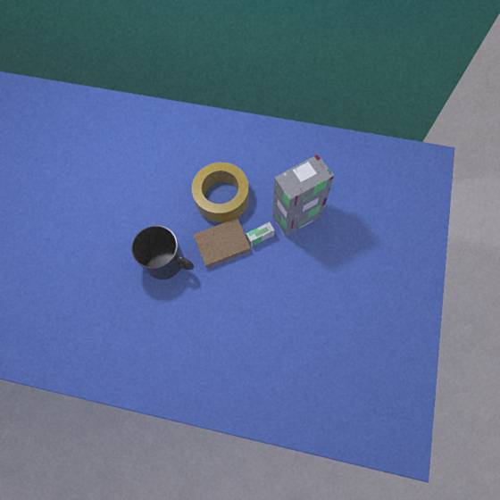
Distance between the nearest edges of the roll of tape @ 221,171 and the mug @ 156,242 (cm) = 8.2
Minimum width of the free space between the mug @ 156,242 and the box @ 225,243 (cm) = 2.5
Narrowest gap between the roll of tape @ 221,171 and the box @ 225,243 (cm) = 0.6
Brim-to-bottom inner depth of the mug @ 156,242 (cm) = 7.8
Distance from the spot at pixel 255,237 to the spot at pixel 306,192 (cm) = 16.4
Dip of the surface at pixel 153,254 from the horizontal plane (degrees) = 1
